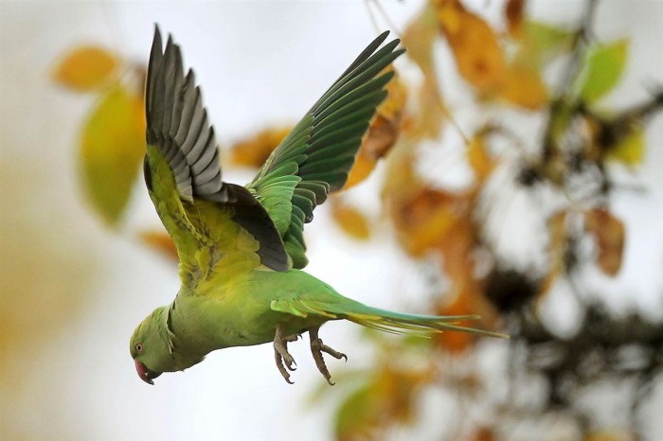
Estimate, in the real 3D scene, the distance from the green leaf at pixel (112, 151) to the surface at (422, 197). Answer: 0.40 m
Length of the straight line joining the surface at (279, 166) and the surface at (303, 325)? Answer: 0.20 m
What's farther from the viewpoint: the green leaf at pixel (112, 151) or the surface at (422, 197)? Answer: The surface at (422, 197)
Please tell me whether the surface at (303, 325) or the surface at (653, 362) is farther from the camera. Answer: The surface at (653, 362)
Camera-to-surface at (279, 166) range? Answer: 1.23 m
